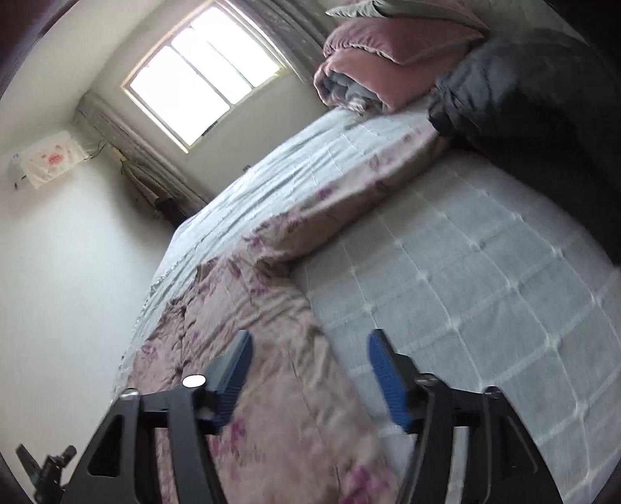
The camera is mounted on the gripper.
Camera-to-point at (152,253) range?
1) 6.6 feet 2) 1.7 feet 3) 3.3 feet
1)
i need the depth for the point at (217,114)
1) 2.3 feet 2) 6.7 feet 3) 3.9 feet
2)
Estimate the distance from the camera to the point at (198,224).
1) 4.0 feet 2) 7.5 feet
1)
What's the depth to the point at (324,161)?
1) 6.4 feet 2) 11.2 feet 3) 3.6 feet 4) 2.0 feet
4)
